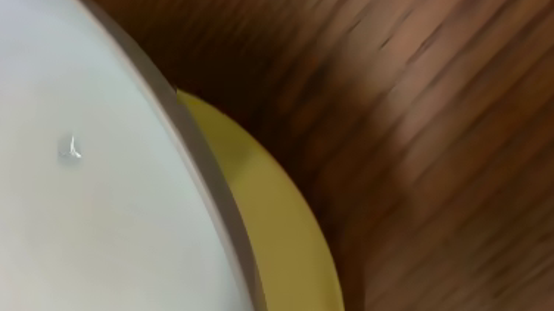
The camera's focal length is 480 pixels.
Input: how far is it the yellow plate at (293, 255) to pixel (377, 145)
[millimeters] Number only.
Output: 50
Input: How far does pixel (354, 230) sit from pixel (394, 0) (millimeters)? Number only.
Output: 80
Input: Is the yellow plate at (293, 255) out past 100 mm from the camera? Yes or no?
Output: Yes.
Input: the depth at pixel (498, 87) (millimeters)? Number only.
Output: 152
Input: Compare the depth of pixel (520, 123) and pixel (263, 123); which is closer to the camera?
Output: pixel (520, 123)
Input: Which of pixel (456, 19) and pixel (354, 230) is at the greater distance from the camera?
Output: pixel (354, 230)
